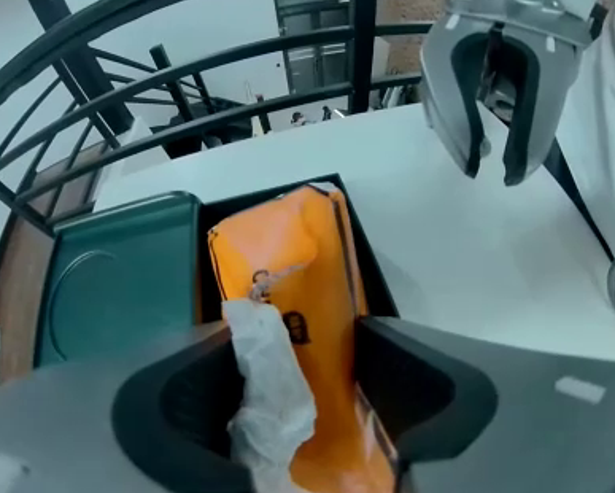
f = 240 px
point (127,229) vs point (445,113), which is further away My answer is point (127,229).
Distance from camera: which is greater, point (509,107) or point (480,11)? Probably point (509,107).
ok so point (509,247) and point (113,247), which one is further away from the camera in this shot It's point (509,247).
